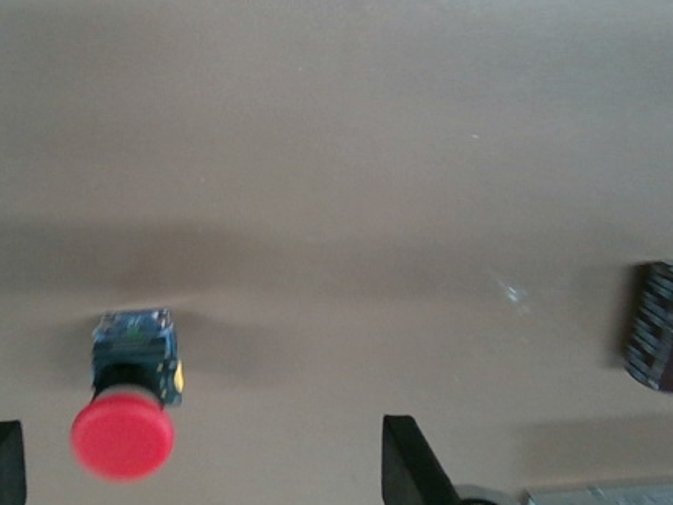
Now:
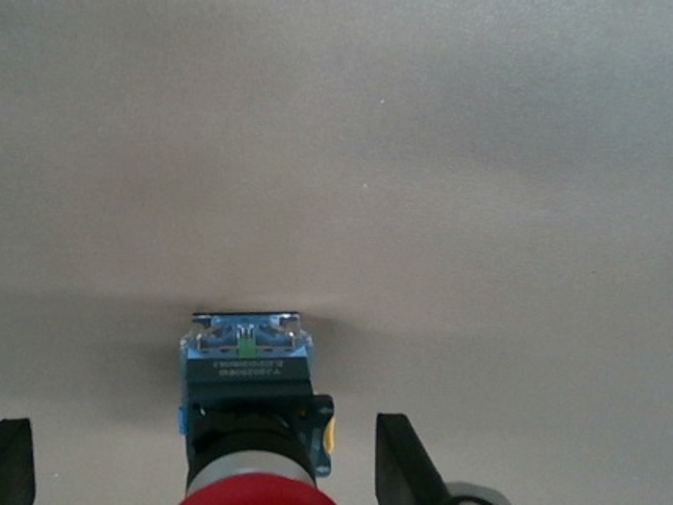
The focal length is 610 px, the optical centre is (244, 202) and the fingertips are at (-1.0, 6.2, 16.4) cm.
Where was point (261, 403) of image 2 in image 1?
[140, 363]
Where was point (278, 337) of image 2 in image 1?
[153, 326]
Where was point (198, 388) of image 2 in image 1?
[104, 356]
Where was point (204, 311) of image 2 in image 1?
[111, 311]
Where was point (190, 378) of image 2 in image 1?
[100, 351]
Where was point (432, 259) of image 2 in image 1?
[249, 270]
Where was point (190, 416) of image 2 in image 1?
[99, 373]
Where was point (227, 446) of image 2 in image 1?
[115, 386]
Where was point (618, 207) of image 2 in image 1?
[358, 230]
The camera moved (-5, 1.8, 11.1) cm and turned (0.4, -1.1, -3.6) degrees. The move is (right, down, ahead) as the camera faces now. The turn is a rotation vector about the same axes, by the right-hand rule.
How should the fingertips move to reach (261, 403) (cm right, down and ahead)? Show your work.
In image 1: (140, 363)
Lens distortion: small
Without the rotation = (140, 363) rotated by (-0.4, 1.1, 3.6) degrees = (142, 361)
Shift in x = 142 - 261 = -119 px
Pixels from centre = 142 - 244 = -102 px
Depth = (focal length · move right - pixels from centre · move ahead) / shift = (610 · (-5) - (-102) · 11.1) / (-119) = (-3050 - (-1132.2)) / (-119) = -1917.8 / (-119) = 16.1 cm
Right of the camera = (x - centre x) · depth / focal length = (261 - 244) · 16.1 / 610 = 0.4 cm
Down from the camera = (y - centre y) · depth / focal length = (403 - 202) · 16.1 / 610 = 5.3 cm
From the fingertips = (right, down, depth) - fingertips = (0.4, 5.3, 16.1) - (-1.0, 6.2, 16.4) = (1.4, -0.9, -0.3) cm
Between the fingers? yes
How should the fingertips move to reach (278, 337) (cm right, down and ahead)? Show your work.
In image 1: (153, 326)
Lens distortion: small
Without the rotation = (153, 326) rotated by (-0.4, 1.1, 3.6) degrees = (157, 324)
Shift in x = 157 - 278 = -121 px
Pixels from centre = 157 - 244 = -87 px
Depth = (focal length · move right - pixels from centre · move ahead) / shift = (610 · (-5) - (-87) · 11.1) / (-121) = (-3050 - (-965.7)) / (-121) = -2084.3 / (-121) = 17.2 cm
Right of the camera = (x - centre x) · depth / focal length = (278 - 244) · 17.2 / 610 = 1.0 cm
Down from the camera = (y - centre y) · depth / focal length = (337 - 202) · 17.2 / 610 = 3.8 cm
From the fingertips = (right, down, depth) - fingertips = (1.0, 3.8, 17.2) - (-1.0, 6.2, 16.4) = (2.0, -2.4, 0.8) cm
Between the fingers? no
